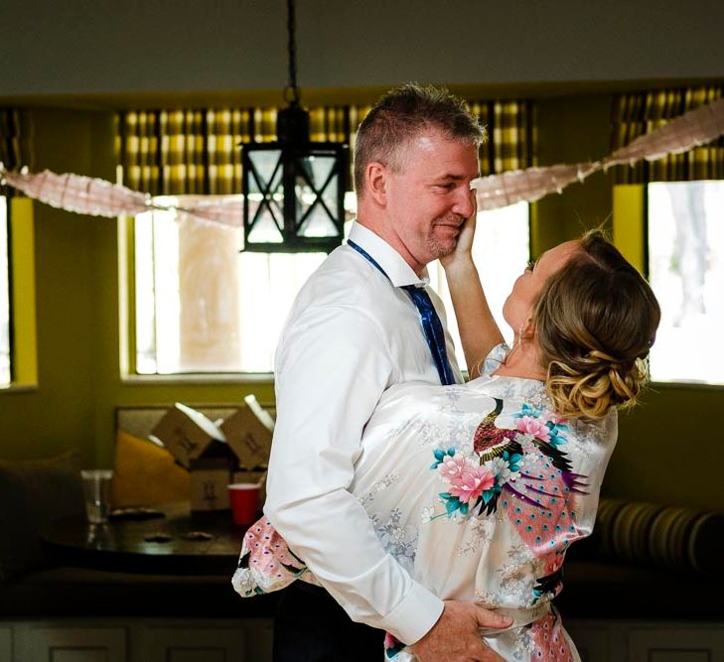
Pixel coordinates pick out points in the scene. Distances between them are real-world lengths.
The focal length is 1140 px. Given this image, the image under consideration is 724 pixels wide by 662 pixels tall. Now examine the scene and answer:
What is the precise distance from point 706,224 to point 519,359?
11.8 ft

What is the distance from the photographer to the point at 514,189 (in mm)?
4621

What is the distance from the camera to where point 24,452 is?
17.3ft

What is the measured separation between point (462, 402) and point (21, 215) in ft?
13.7

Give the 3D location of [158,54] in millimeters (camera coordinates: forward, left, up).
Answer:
(4688, 840, 1144)

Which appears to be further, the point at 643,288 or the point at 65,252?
the point at 65,252

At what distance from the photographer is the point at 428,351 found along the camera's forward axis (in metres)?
1.85

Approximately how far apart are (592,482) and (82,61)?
3672mm

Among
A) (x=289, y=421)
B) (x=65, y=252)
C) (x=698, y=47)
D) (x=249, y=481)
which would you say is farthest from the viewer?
(x=65, y=252)

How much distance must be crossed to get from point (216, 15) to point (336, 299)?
3.25 meters

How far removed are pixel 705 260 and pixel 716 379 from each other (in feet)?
1.72

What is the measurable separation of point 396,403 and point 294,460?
0.56 feet

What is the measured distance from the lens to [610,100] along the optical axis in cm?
514

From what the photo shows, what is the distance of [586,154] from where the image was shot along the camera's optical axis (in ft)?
17.3

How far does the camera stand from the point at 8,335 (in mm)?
5340

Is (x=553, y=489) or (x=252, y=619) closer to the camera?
(x=553, y=489)

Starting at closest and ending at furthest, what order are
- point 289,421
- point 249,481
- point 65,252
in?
1. point 289,421
2. point 249,481
3. point 65,252

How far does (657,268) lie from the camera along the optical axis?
5.09 m

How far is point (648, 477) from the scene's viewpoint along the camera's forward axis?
4.96m

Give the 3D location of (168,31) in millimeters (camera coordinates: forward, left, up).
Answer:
(4648, 793, 1228)

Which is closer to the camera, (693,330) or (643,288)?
(643,288)

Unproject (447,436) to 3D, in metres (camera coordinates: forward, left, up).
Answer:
(1.57, -0.12, -0.15)

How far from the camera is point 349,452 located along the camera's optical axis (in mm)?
1566
